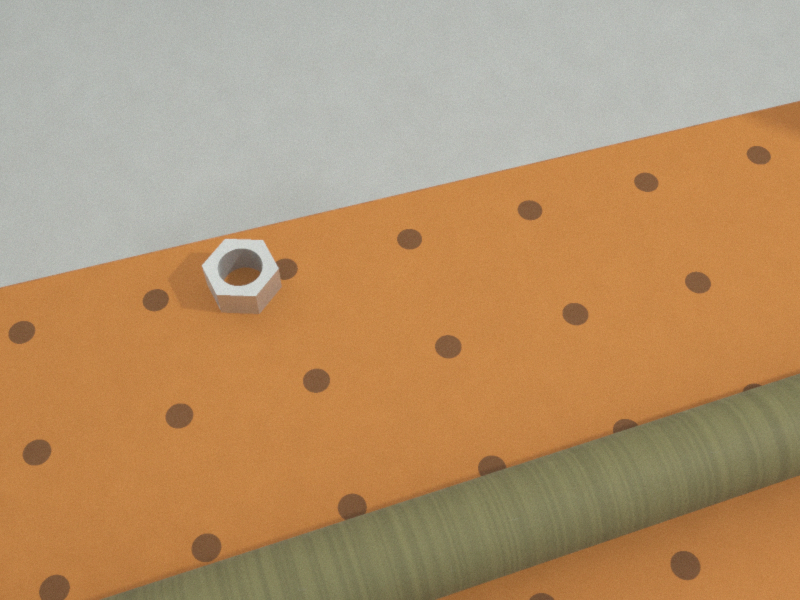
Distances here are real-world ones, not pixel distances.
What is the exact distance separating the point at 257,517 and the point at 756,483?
0.128 m

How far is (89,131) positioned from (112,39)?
0.176m

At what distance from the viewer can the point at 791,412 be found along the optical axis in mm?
270

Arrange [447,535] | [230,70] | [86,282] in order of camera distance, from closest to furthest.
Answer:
[447,535]
[86,282]
[230,70]

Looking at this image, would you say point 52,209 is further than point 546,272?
Yes

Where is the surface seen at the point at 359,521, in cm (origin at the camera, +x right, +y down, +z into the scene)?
(-1.0, 5.3, 25.9)

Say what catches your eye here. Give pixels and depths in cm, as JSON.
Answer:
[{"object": "nut", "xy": [237, 259], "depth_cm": 31.9}]

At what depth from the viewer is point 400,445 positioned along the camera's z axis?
0.961 ft

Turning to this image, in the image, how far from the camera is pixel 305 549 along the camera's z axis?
0.831 feet

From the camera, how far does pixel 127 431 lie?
29.5 cm

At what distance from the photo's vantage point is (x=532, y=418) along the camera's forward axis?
0.297 m

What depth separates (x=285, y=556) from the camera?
252mm

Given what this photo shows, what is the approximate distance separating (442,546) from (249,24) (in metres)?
1.456

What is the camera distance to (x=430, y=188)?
338 mm

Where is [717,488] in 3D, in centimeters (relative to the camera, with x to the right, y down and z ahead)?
(7.8, 4.7, 26.6)

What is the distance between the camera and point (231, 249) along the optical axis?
314 mm

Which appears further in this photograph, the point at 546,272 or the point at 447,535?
the point at 546,272

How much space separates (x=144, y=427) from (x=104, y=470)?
1.6 centimetres
